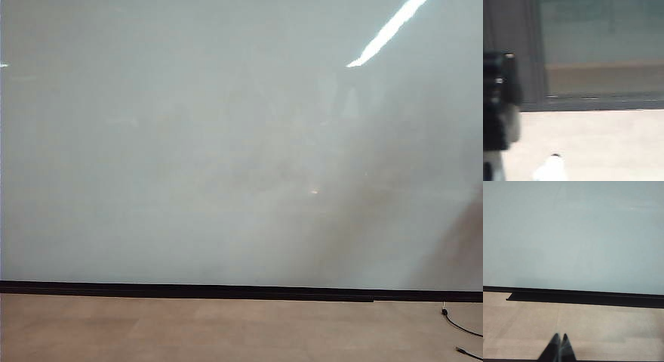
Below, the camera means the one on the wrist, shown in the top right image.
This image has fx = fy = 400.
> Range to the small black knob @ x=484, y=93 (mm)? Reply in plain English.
The estimated depth of the small black knob @ x=484, y=93 from the camera is 84 mm.
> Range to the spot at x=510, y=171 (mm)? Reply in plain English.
The estimated depth of the spot at x=510, y=171 from the camera is 1734 mm.
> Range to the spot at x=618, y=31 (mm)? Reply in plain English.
The estimated depth of the spot at x=618, y=31 from the camera is 2070 mm.
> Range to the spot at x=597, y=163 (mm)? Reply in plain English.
The estimated depth of the spot at x=597, y=163 from the camera is 1758 mm.
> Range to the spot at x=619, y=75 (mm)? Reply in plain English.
The estimated depth of the spot at x=619, y=75 from the camera is 2142 mm.
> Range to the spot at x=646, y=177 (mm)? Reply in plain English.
The estimated depth of the spot at x=646, y=177 from the camera is 1636 mm.
